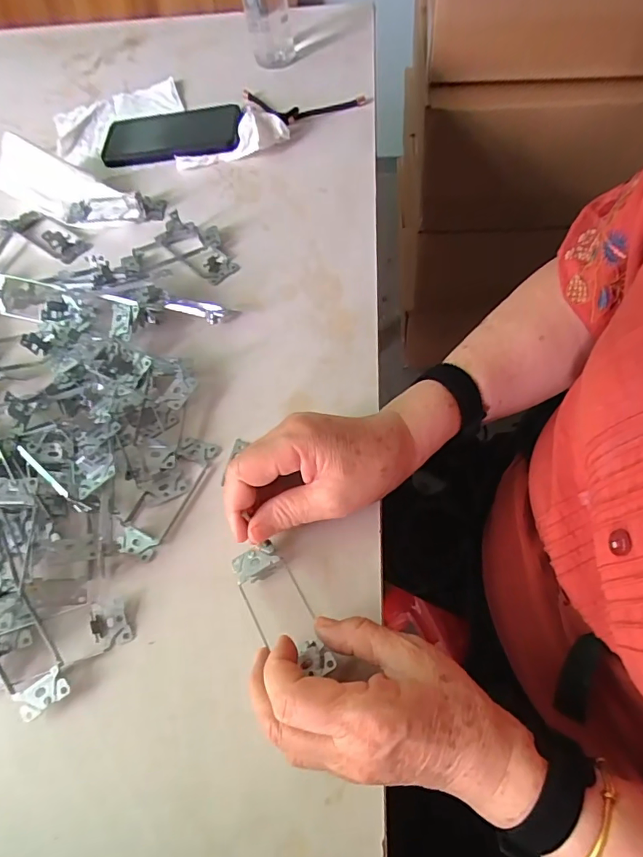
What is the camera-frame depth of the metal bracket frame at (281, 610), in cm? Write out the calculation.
Edges: (252, 546), (321, 677)
Real size across the line of sight ≈ 10.0 cm
Size in the image = √((321 − 252)² + (677 − 546)²) = 148 px
Focal length ≈ 460 px
Depth = focal length × real size ÷ size in the image = 460 × 10.0 ÷ 148 = 31.1 cm
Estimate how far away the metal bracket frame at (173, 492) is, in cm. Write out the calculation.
Edges: (192, 438), (121, 554)
Real size across the line of sight ≈ 10.6 cm
Size in the image = √((192 − 121)² + (554 − 438)²) = 136 px
Depth = focal length × real size ÷ size in the image = 460 × 10.6 ÷ 136 = 35.9 cm
